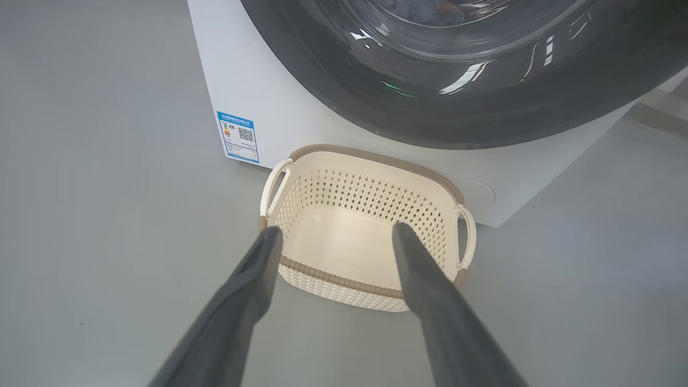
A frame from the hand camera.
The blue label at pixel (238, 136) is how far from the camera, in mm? Approximately 509mm.
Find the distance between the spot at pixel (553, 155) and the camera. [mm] Around 421mm.
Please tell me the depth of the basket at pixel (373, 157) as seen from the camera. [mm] I'd estimate 478mm.
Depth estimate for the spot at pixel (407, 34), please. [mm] Around 322mm.
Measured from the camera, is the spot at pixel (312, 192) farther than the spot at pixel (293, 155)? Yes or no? yes
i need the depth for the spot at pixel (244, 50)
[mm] Its depth is about 374mm.
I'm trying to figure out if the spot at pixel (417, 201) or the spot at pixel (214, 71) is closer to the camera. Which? Pretty sure it's the spot at pixel (214, 71).
